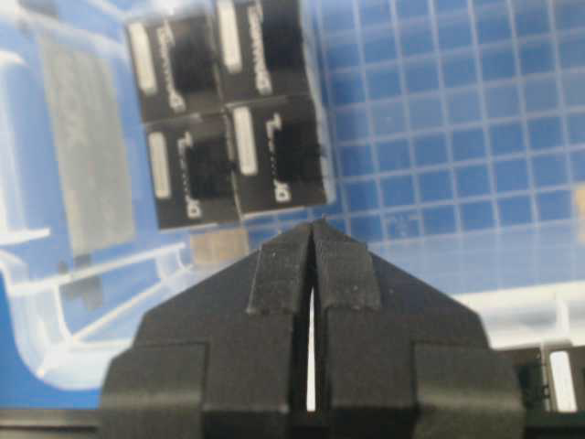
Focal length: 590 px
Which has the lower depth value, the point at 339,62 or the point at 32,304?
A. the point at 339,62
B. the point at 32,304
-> B
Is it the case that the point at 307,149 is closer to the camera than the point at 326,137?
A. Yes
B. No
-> A
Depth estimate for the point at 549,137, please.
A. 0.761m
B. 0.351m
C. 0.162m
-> B
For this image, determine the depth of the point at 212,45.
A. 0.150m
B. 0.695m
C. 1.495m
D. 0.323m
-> D
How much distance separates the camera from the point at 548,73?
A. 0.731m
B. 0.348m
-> B
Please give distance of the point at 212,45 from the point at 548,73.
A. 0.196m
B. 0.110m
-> A
